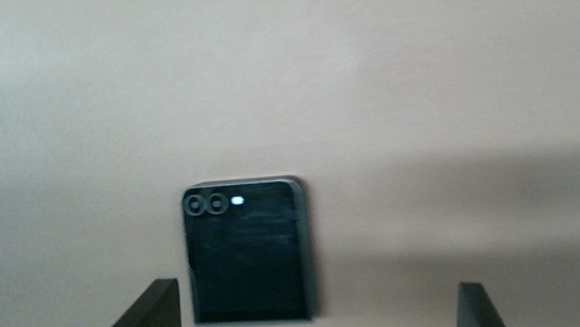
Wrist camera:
Operator: How far are the pincers' tips from the phone?
a) 2.9 inches
b) 14.3 inches
c) 4.9 inches
d) 8.4 inches
Robot: c
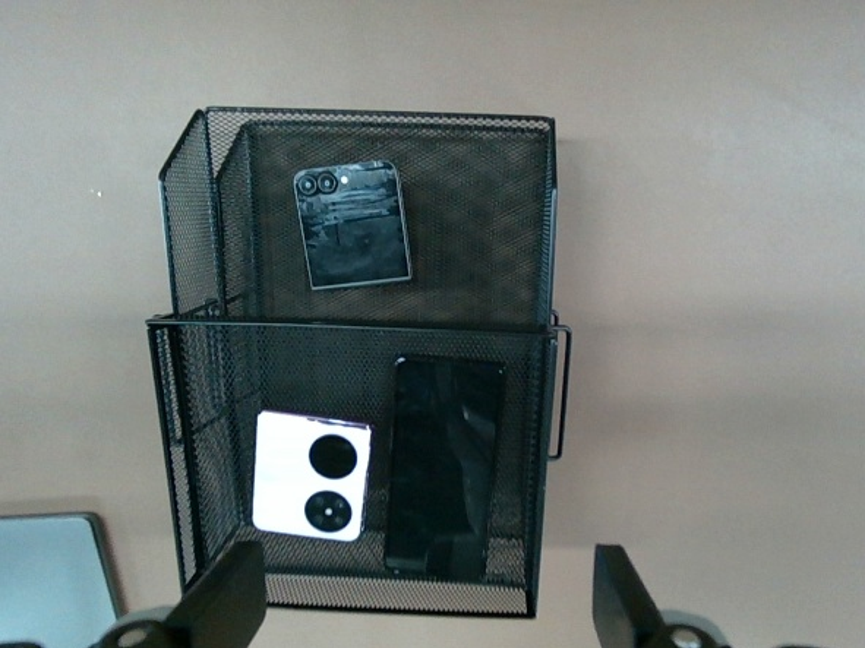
Operator: How far are the pincers' tips from the phone at pixel <349, 204>?
a) 49.2 inches
b) 5.5 inches
c) 11.3 inches
d) 23.6 inches
Robot: c
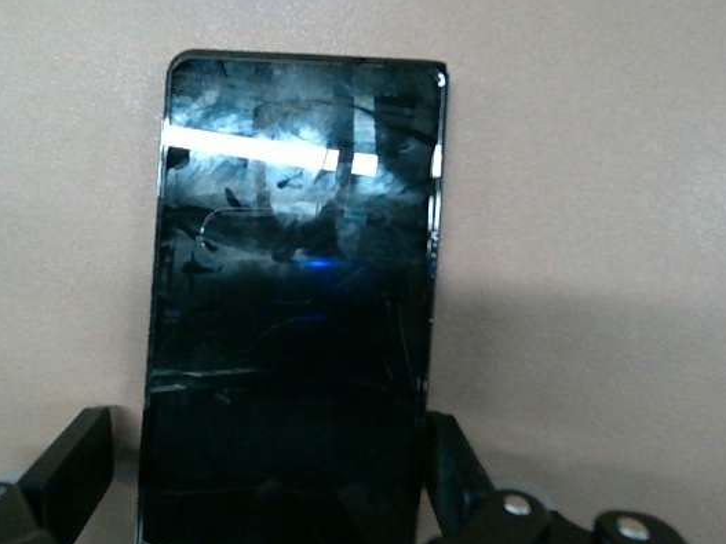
Operator: How far are the pincers' tips from the phone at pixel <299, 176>?
a) 1.5 inches
b) 4.5 inches
c) 3.1 inches
d) 2.1 inches
Robot: c
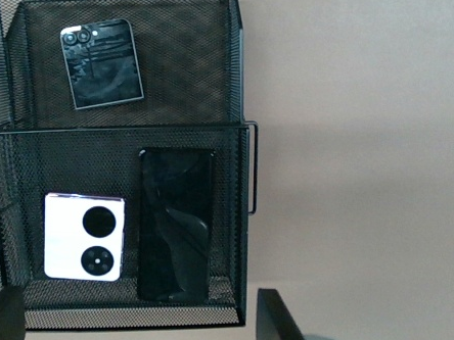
Operator: How far are the pincers' tips from the phone at pixel <100, 56>?
a) 11.5 inches
b) 3.4 inches
c) 21.0 inches
d) 6.3 inches
Robot: a
